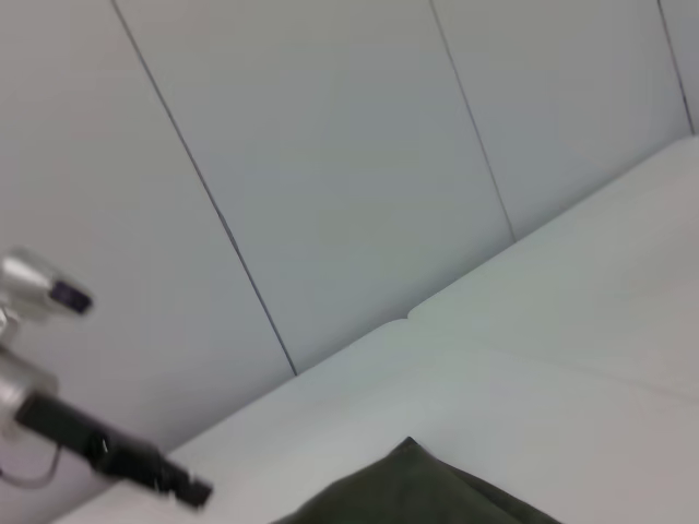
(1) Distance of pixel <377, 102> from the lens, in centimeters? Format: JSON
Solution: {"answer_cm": 87.4}
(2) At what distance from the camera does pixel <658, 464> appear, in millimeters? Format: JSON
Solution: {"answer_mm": 443}
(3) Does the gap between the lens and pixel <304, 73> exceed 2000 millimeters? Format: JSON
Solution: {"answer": false}
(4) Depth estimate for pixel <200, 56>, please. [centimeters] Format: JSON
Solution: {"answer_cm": 77.5}
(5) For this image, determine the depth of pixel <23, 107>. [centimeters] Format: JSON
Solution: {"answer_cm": 70.2}
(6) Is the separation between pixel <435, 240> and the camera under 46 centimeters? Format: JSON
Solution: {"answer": false}
